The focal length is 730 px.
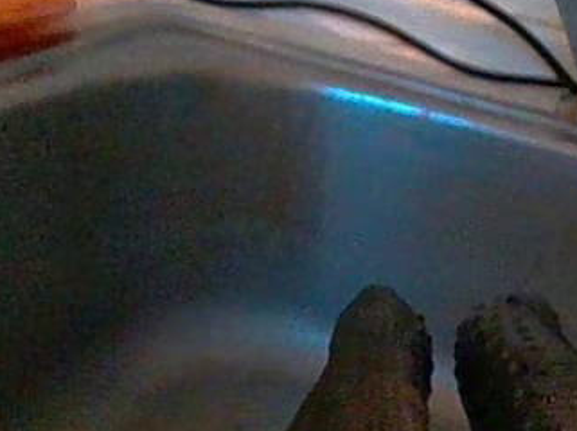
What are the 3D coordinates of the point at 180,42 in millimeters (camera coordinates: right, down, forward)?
(-56, -92, 406)

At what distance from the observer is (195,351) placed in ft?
1.36

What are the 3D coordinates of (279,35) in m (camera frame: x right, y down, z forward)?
(-0.004, -0.108, 0.447)

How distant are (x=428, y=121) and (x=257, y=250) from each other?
0.12 meters

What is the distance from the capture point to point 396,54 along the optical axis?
1.474 feet

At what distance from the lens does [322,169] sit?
401 mm

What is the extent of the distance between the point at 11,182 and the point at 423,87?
21.3 cm

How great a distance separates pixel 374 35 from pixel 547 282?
0.19 m

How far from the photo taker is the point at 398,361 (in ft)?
0.26

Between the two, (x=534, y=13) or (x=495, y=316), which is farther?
(x=534, y=13)

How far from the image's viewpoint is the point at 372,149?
15.48 inches

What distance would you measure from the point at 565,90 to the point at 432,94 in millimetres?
94

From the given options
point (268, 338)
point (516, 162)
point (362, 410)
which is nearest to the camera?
point (362, 410)

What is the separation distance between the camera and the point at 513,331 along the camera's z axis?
0.08m

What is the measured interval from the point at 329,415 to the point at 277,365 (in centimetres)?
36.3

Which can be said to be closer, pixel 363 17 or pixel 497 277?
pixel 497 277

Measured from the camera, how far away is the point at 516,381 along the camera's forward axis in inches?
2.90

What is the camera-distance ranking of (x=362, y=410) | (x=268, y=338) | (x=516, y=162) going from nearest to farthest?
(x=362, y=410)
(x=516, y=162)
(x=268, y=338)

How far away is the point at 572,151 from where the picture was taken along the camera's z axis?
0.36 m

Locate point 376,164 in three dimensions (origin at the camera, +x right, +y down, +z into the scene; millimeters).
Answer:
(49, -28, 395)

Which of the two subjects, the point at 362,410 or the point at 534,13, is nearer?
the point at 362,410

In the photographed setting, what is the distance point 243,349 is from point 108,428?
0.09 metres

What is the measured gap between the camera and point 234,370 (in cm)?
41.9
